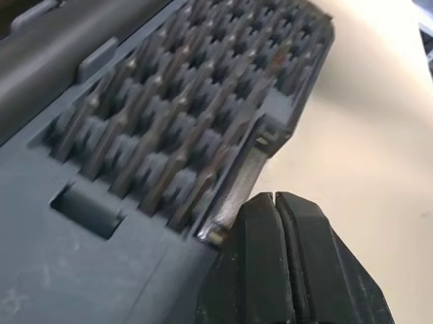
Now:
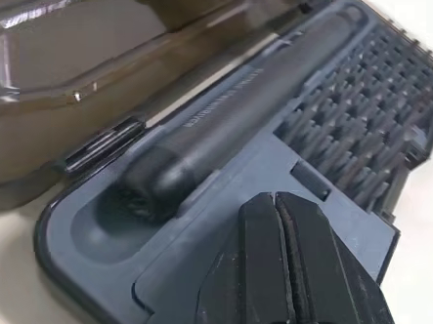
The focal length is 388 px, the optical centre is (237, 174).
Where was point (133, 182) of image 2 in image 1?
out of view
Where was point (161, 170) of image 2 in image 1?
out of view
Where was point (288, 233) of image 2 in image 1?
on the gripper
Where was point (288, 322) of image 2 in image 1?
on the gripper
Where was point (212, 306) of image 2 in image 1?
on the gripper
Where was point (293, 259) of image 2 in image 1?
on the gripper
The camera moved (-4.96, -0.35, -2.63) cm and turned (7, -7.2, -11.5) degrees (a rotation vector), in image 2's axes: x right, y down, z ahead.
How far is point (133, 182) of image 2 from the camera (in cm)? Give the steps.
In image 1: out of view, so can't triangulate
Depth ≈ 9.7 cm
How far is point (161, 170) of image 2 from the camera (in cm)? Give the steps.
In image 1: out of view, so can't triangulate
Depth ≈ 10.1 cm
